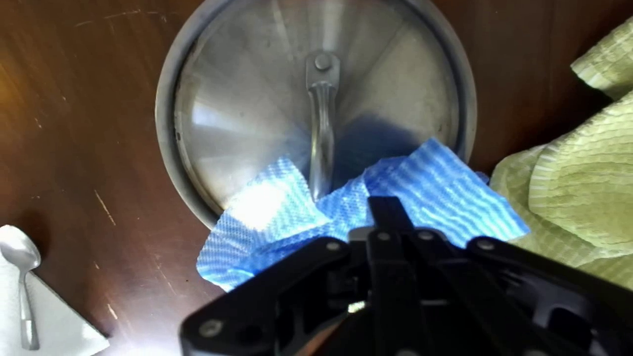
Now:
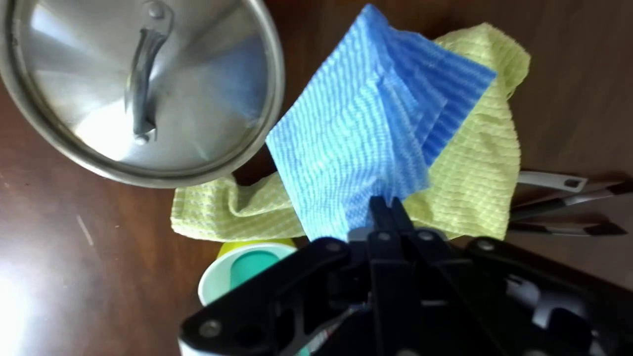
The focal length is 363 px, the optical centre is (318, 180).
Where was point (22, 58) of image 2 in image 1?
[185, 152]
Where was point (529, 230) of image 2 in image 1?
out of view
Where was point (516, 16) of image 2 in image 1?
out of view
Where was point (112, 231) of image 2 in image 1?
hidden
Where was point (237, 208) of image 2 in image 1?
hidden
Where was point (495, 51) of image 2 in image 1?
out of view
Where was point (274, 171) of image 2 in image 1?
hidden
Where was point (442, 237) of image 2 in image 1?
on the gripper
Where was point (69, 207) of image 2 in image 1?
hidden
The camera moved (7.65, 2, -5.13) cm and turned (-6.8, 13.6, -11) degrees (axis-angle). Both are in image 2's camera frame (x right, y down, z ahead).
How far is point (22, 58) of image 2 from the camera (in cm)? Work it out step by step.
Same point in image 1: (185, 152)
Lens distortion: small
With the camera's turn undone = (185, 152) rotated by (6.8, -13.6, 11) degrees = (86, 64)
Shift in x = 86 − 22 = 64 px
Pixels from centre = 86 − 318 = -232 px
Depth = (focal length × move right − pixels from centre × move ahead) ÷ shift = (363 × 7.65 − (-232) × (-5.13)) ÷ 64 = (2776.95 − 1190.16) ÷ 64 = 1586.79 ÷ 64 = 24.8 cm
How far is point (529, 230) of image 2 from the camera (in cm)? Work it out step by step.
Same point in image 1: out of view, so can't triangulate
Depth by eye ≈ 54.8 cm
